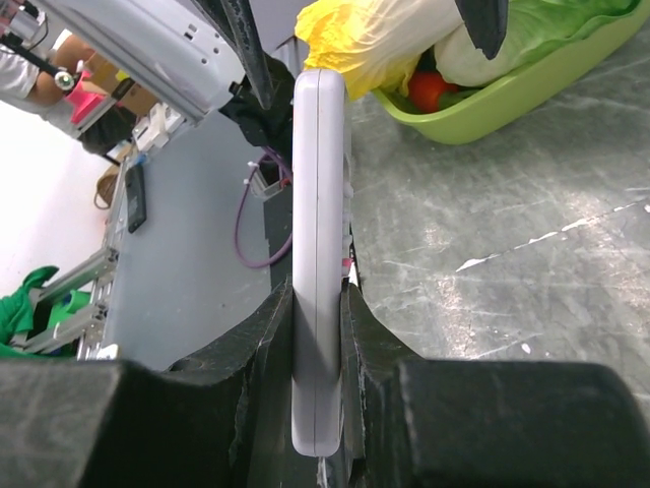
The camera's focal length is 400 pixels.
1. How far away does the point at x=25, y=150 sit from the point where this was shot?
About 2.233 meters.
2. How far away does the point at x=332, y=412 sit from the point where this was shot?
About 0.130 meters.
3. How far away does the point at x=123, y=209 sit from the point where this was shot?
About 0.839 meters.
